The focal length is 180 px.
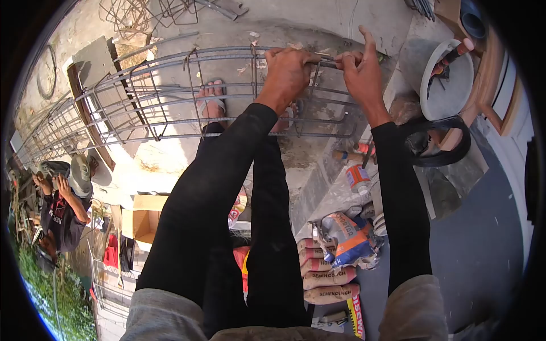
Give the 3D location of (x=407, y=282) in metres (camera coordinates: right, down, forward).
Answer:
(0.194, 0.146, 0.159)

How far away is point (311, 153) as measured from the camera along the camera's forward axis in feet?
3.036

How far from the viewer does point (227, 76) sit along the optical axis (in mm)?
545

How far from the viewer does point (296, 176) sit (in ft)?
3.719

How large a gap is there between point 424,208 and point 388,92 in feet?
1.254

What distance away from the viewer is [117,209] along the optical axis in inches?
48.21

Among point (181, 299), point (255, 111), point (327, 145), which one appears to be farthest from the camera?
point (327, 145)

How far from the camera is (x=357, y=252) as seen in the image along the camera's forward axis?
0.868 metres

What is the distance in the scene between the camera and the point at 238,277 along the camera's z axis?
470 millimetres

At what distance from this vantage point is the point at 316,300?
46.92 inches

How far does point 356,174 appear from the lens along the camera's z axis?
67.1cm

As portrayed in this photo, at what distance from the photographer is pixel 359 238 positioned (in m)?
0.914

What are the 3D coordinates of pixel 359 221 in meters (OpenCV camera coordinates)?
(0.570, 0.265, 1.010)

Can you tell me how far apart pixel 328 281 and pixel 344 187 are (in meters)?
0.947

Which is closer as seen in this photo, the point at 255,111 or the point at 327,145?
the point at 255,111

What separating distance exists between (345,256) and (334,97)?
0.844 meters

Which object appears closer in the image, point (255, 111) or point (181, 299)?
point (181, 299)

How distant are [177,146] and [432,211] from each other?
4.646ft

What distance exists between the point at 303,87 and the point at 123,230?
1539 mm

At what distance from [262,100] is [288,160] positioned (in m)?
0.728

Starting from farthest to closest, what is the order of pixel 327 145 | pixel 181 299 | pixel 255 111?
1. pixel 327 145
2. pixel 255 111
3. pixel 181 299

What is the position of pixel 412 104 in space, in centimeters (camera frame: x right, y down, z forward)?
(43.1, -23.3, 36.5)
